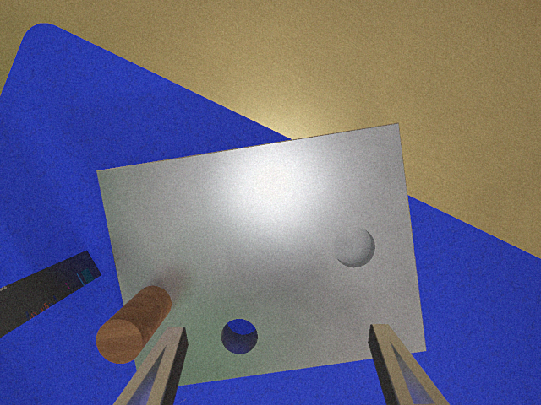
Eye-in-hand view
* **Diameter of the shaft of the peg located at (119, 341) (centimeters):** 1.8
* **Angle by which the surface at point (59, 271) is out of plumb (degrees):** 0
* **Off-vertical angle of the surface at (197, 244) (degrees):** 90
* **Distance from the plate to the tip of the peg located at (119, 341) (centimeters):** 3.9
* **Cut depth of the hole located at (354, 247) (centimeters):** 0.7
